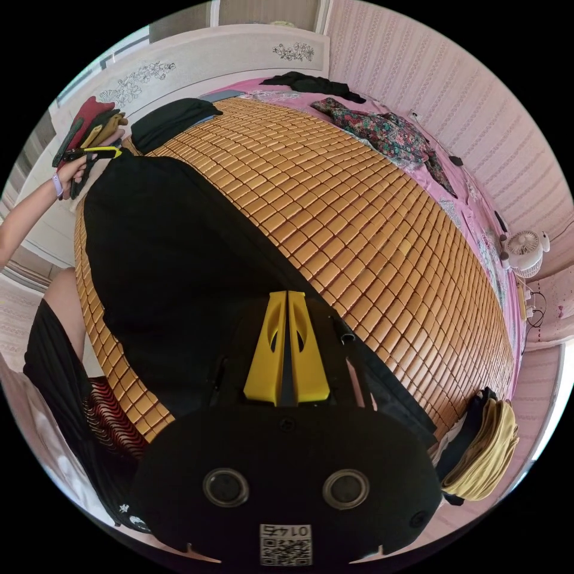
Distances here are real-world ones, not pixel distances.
Give an estimate of the distance between the point at 314,429 and the point at 369,277.
24.7cm

Could you estimate how far the point at 394,315 is from the camera?
23.3cm

How much distance separates the camera from the point at 294,143?
32.2cm

Who is nearer to the camera, the point at 314,429 or the point at 231,185?
the point at 314,429

Is the point at 369,277 at less than 42cm from the camera?
yes

Taking 10cm as the threshold, is the point at 331,301 beyond it from the camera?
yes

